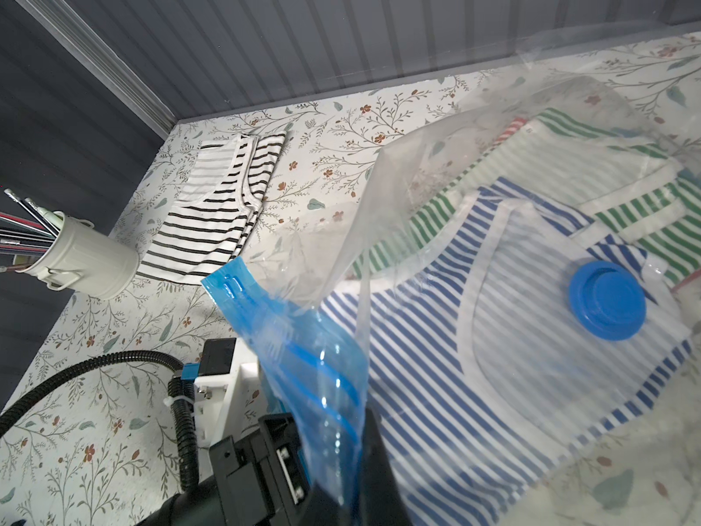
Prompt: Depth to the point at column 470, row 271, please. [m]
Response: 0.256 m from the camera.

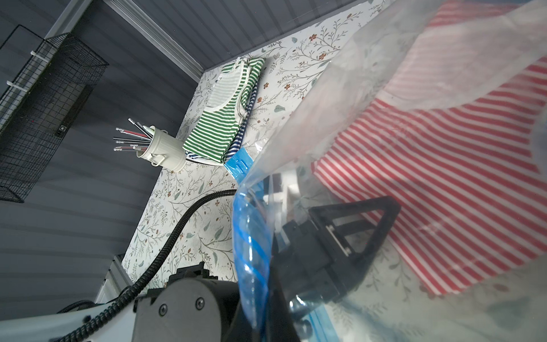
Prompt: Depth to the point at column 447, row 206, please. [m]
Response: 0.180 m from the camera.

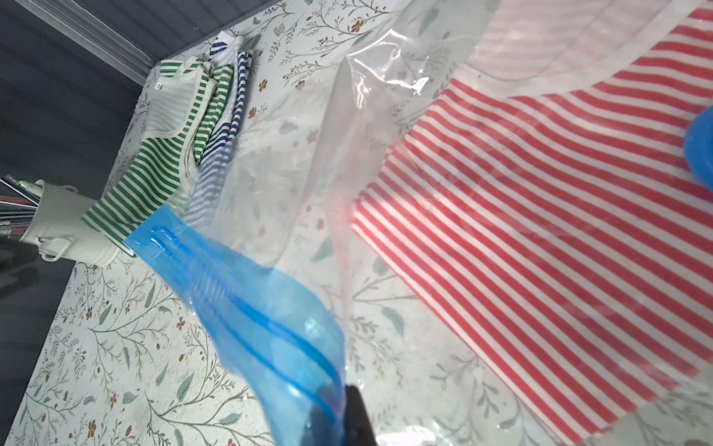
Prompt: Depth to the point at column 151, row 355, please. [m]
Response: 0.392 m from the camera.

